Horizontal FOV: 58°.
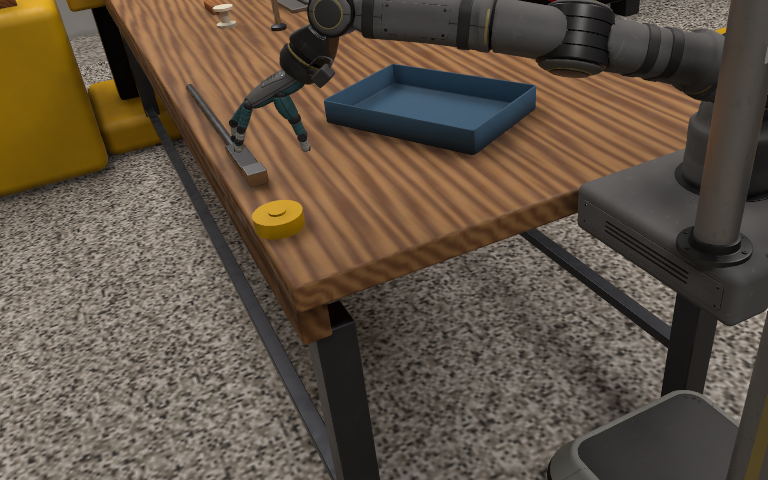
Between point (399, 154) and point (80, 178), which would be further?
point (80, 178)

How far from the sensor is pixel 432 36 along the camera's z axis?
0.876 metres

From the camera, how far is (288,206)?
1101 mm

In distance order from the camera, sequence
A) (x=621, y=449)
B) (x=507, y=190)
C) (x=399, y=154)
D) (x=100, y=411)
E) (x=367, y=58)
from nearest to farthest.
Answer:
(x=507, y=190) → (x=399, y=154) → (x=621, y=449) → (x=367, y=58) → (x=100, y=411)

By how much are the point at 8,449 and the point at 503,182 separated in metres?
1.588

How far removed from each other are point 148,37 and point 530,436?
1.642 m

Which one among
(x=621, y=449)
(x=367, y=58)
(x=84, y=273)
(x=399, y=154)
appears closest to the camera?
(x=399, y=154)

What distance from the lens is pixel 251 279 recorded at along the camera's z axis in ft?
8.124

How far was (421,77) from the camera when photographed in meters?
1.529

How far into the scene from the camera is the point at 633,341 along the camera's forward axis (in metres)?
2.009

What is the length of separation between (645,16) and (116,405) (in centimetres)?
413.8

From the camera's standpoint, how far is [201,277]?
2.520 meters

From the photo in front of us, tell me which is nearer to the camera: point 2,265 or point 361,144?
point 361,144

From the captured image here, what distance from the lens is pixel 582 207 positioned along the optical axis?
106.5 cm

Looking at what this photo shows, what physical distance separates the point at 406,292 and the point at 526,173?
3.934 feet

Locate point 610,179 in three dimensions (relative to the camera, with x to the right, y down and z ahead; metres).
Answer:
(0.347, -0.093, 1.061)

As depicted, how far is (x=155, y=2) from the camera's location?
259.8 cm

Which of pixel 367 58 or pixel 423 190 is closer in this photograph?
pixel 423 190

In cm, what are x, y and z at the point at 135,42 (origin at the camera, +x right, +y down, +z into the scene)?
(-77.7, -61.8, 216.7)

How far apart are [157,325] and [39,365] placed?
0.372 metres

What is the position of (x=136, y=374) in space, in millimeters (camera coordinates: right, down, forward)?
(-753, 409, 2107)

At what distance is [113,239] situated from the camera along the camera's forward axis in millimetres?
2820

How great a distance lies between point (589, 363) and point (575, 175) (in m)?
0.965
